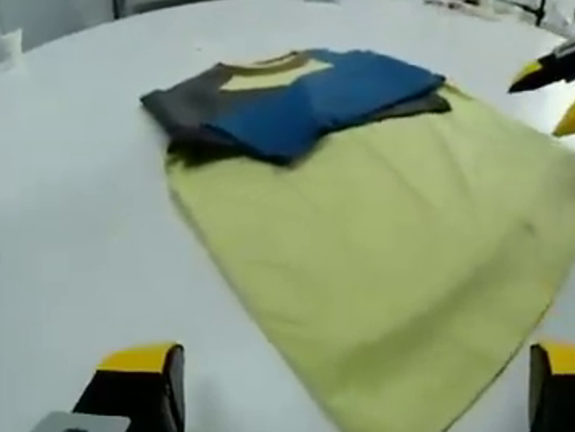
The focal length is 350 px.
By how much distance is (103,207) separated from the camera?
0.734ft

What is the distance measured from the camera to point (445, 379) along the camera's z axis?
0.133 metres

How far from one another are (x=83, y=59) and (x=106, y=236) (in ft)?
1.683

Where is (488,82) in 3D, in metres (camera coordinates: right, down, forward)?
(0.297, -0.205, 0.431)

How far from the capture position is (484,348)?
0.463 feet

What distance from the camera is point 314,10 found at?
78.7cm

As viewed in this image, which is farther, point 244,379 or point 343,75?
point 343,75

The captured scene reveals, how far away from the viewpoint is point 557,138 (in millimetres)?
302

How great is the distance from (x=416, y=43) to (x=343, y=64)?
267mm

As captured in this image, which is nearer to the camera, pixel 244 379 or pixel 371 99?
pixel 244 379

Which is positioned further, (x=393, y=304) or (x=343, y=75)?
(x=343, y=75)

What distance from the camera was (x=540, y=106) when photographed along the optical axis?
375 mm

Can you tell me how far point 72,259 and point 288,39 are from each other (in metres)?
0.491

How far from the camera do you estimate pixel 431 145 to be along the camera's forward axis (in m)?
0.278

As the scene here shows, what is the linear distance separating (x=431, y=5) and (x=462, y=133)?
3.968ft

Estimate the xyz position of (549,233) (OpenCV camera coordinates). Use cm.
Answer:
(18.5, 1.5, 19.5)

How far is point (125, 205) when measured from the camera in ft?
0.738

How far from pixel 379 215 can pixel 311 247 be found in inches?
2.03

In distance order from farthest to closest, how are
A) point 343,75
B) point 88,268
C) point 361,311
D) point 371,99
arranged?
point 343,75, point 371,99, point 88,268, point 361,311

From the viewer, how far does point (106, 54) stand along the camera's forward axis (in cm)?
52.5

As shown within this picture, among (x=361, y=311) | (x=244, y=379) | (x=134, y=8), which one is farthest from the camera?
(x=134, y=8)

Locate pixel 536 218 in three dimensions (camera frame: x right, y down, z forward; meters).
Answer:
(0.181, 0.004, 0.206)

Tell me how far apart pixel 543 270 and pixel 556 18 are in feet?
11.685
